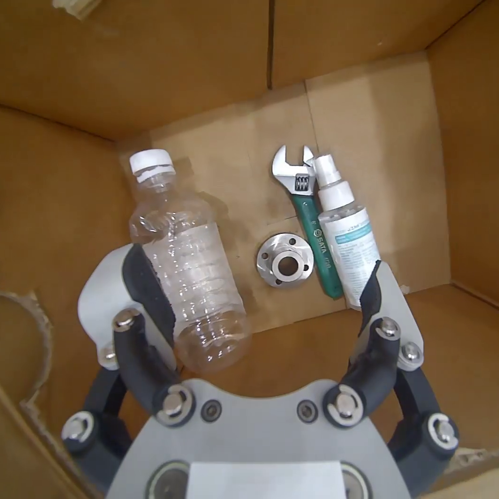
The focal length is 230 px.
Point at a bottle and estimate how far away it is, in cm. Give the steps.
Pixel: (174, 226)
Opposite edges: (147, 149), (219, 369)
Span in pixels = sqrt((219 - 147)**2 + (369 - 149)**2) = 231 px
Physical span ~ 18.2 cm
Distance = focal length * physical span / span in pixels = 230 * 18.2 / 231 = 18.1 cm
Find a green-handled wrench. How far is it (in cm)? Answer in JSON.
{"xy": [298, 179], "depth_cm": 20.1}
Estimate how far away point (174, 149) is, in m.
0.202
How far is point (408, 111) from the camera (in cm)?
19.4
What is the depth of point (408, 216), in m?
0.216
